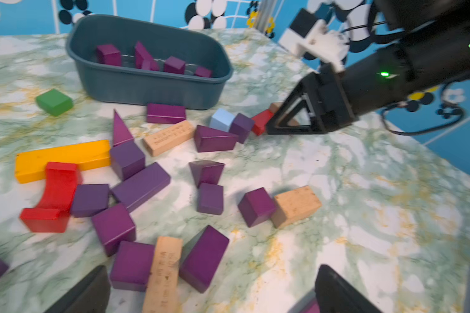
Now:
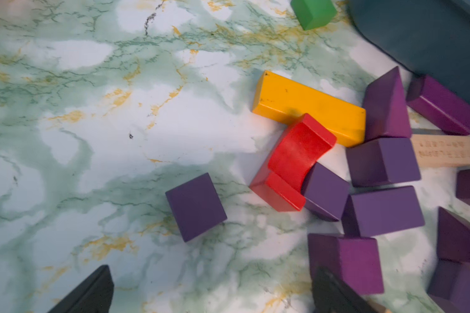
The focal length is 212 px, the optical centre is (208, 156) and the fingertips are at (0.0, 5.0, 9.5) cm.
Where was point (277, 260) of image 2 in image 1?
[74, 263]
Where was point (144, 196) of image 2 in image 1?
out of view
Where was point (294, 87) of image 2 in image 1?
[45, 152]
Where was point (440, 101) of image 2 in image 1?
[160, 112]
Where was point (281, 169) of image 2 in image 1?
[49, 204]
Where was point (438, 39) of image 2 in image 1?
[133, 86]
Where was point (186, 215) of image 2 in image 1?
out of view
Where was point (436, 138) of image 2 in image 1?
[164, 130]
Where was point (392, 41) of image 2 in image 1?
[117, 96]
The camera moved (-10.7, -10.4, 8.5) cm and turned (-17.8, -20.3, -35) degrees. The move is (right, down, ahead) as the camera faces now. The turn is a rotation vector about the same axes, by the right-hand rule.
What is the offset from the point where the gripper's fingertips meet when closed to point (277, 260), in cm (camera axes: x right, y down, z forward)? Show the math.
Match in image 1: (74, 263)
Lens distortion: small
With the camera's turn undone = (74, 263) rotated by (17.8, 20.3, 35) degrees = (152, 127)
Disparity in y = 127 - 260 = -133 px
Pixels from centre = 127 - 156 = -29 px
Depth = (focal length · move down - pixels from centre · move ahead) / disparity = (212 · (-10.4) - (-29) · 8.5) / (-133) = (-2204.8 - (-246.5)) / (-133) = -1958.3 / (-133) = 14.7 cm
Right of the camera ≈ 4.8 cm
Down from the camera ≈ 6.8 cm
From the fingertips = (right, down, depth) - fingertips = (4.8, 6.8, 14.7) - (0.0, 5.0, 9.5) = (4.8, 1.8, 5.2) cm
Between the fingers? no
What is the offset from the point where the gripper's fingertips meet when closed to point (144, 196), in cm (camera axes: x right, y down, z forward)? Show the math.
Match in image 1: out of view, so can't triangulate
Depth by eye ≈ 14.0 cm
Right of the camera = (x - centre x) · depth / focal length = (144 - 208) · 14.0 / 212 = -4.2 cm
Down from the camera = (y - centre y) · depth / focal length = (196 - 156) · 14.0 / 212 = 2.6 cm
From the fingertips = (right, down, depth) - fingertips = (-4.2, 2.6, 14.0) - (0.0, 5.0, 9.5) = (-4.2, -2.4, 4.5) cm
Between the fingers? no
